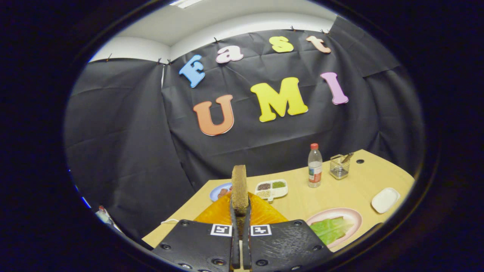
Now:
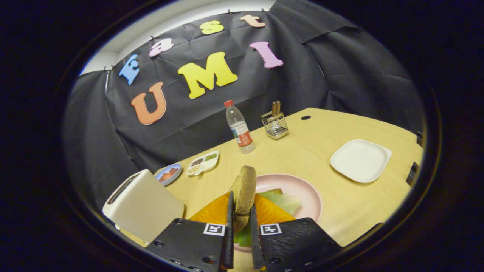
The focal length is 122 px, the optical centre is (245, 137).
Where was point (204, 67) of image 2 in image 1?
[278, 91]
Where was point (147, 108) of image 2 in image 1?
[211, 118]
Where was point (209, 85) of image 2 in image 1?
[280, 112]
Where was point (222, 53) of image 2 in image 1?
[296, 80]
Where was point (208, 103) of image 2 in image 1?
[276, 130]
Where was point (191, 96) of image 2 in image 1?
[261, 119]
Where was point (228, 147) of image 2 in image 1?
[293, 178]
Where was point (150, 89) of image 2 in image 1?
[218, 99]
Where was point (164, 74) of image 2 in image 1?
[234, 88]
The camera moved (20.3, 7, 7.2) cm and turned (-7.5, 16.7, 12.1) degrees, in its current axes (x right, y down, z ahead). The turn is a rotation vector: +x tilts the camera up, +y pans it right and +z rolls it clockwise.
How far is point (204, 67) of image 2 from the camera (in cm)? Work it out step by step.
In image 1: (278, 91)
Lens distortion: too large to triangulate
Estimated depth ≈ 67.5 cm
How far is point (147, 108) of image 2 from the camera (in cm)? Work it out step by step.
In image 1: (211, 118)
Lens distortion: too large to triangulate
Estimated depth ≈ 65.5 cm
